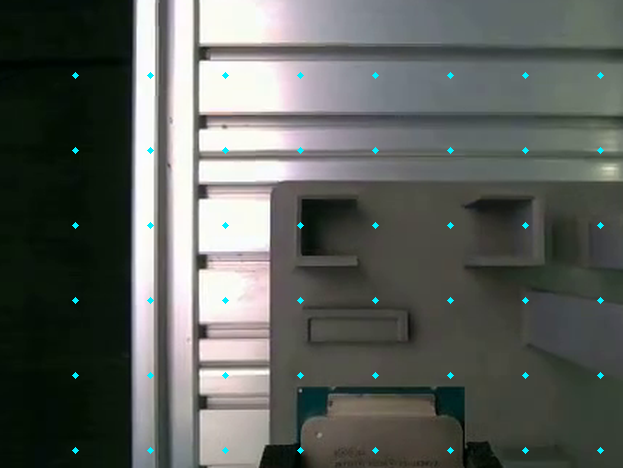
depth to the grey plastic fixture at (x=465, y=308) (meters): 0.320
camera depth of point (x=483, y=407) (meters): 0.318
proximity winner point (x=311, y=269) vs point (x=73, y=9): point (x=311, y=269)
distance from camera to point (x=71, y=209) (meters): 1.186
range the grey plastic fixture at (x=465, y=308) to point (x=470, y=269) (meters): 0.022
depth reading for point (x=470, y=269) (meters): 0.321
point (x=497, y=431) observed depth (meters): 0.317
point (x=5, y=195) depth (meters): 1.193
